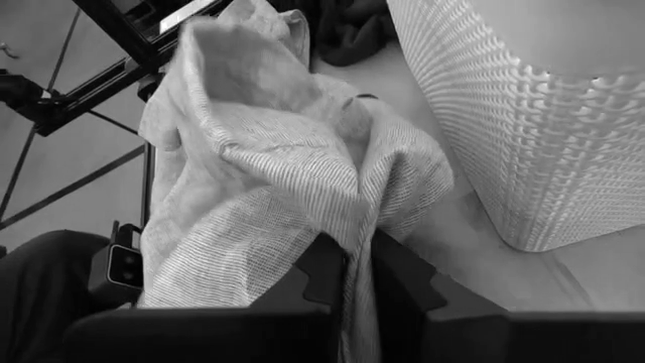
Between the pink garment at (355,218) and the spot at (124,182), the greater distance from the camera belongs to the spot at (124,182).
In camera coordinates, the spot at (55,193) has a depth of 1994 millimetres.
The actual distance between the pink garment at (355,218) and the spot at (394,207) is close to 20 millimetres.
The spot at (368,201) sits 90 millimetres from the camera.
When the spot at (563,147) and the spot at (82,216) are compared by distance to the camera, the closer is the spot at (563,147).
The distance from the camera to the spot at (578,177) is 145 millimetres.
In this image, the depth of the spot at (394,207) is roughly 104 millimetres.
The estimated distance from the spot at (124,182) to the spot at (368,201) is 2019 millimetres.
